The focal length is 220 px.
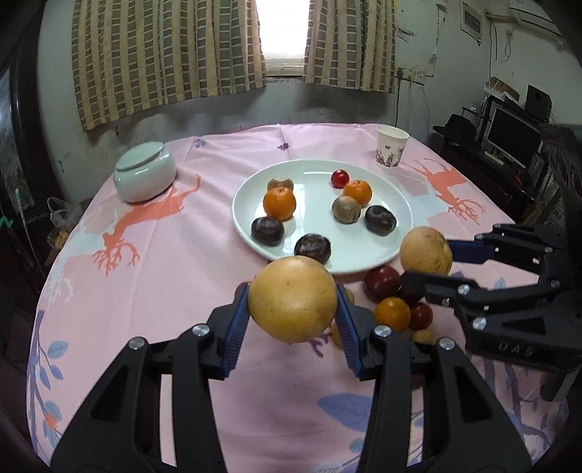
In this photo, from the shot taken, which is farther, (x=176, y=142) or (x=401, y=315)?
(x=176, y=142)

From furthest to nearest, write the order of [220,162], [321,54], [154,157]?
[321,54] → [220,162] → [154,157]

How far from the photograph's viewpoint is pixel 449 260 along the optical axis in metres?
0.122

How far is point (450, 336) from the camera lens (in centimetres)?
18.3

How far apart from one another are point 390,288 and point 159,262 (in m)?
0.280

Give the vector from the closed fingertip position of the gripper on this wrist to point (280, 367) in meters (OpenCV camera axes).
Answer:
(-0.009, 0.090, 0.046)

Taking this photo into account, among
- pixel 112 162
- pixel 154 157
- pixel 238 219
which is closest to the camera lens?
pixel 238 219

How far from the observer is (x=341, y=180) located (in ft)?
1.190

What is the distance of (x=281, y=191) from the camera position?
0.299 metres

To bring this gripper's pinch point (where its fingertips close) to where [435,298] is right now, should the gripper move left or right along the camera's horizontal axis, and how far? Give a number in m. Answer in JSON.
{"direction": "right", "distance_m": 0.084}

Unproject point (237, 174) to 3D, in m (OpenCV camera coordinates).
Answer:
(-0.102, -0.109, 0.412)

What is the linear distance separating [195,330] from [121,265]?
0.266m

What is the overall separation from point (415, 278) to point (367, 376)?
8.3cm

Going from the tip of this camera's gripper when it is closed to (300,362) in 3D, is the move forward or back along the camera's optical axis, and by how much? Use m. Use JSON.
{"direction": "forward", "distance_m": 0.049}

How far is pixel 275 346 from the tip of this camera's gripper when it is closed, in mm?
97

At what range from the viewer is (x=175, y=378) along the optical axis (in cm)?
5.0

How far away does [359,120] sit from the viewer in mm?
1056

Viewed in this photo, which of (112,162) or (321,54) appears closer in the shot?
(321,54)

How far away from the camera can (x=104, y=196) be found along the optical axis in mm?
363

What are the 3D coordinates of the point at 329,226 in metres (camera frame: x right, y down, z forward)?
(0.053, -0.005, 0.305)

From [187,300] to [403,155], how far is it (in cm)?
55.2

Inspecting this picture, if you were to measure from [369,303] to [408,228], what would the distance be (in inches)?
4.54

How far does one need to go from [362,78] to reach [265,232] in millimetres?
883

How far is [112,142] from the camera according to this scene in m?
0.794

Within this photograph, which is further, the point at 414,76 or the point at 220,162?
the point at 414,76

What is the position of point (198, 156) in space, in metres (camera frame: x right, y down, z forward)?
(-0.214, -0.172, 0.469)

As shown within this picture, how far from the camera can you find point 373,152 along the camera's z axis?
48.8 cm
